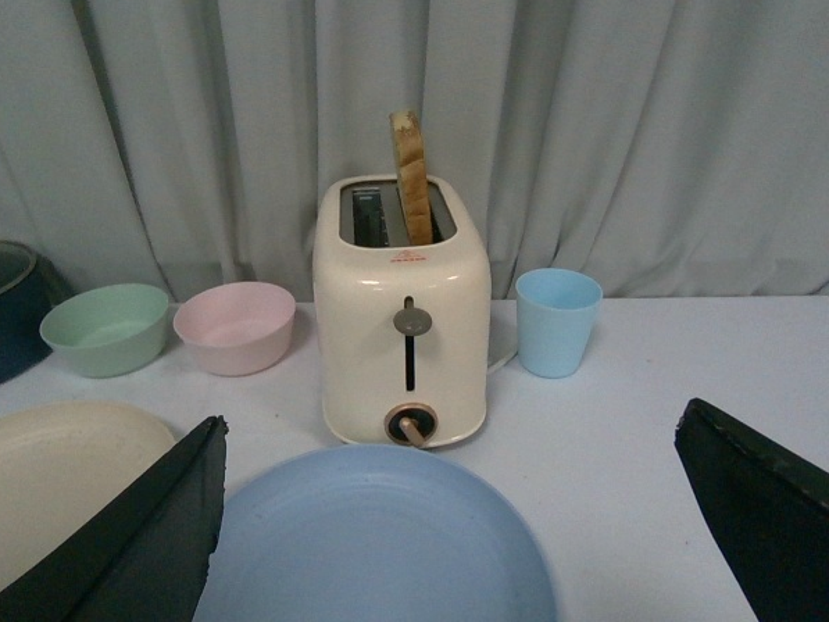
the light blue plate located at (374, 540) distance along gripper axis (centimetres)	16
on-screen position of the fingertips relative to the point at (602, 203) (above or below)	below
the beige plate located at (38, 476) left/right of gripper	left
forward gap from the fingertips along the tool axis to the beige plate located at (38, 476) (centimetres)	22
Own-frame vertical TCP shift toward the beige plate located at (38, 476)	down
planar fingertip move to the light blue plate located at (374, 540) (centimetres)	left by 2; down by 26
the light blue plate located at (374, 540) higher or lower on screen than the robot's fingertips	lower
